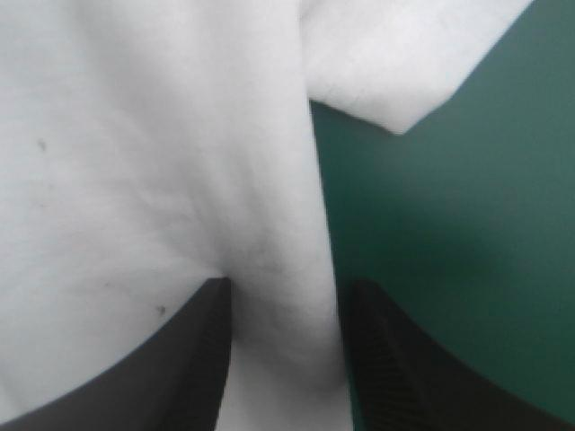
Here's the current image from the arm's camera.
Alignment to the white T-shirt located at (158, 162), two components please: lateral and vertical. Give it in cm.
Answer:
Needs 3.5 centimeters left and 4.0 centimeters up to point at the white T-shirt located at (158, 162).
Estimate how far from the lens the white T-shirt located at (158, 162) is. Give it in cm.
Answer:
I'd say 11.7 centimeters.
